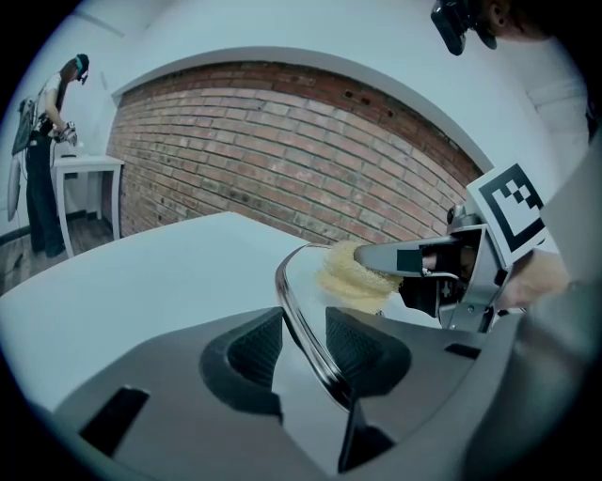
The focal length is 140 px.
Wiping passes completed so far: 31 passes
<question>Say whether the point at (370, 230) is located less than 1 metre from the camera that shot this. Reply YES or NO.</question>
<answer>YES</answer>
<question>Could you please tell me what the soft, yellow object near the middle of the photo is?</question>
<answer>A sponge</answer>
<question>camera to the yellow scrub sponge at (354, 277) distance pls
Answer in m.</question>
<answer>0.162 metres</answer>
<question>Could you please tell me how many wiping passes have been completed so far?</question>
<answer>So far, 31 wiping passes have been completed.</answer>
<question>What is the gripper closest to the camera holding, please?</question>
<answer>A round object with a shiny rim</answer>
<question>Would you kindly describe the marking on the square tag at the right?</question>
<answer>A black-and-white blocky pattern</answer>
